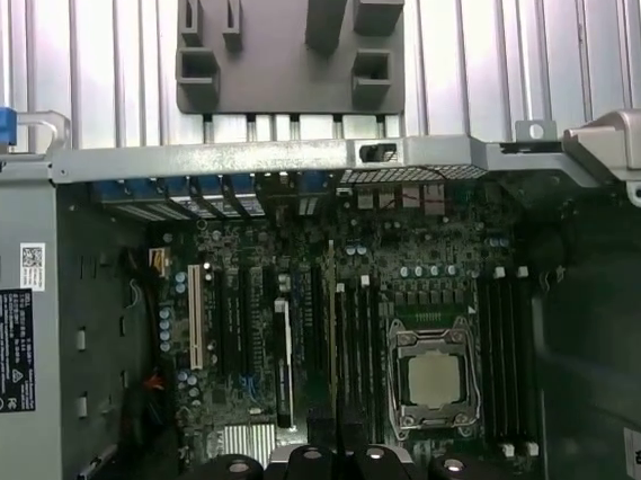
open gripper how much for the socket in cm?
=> 7.6 centimeters.
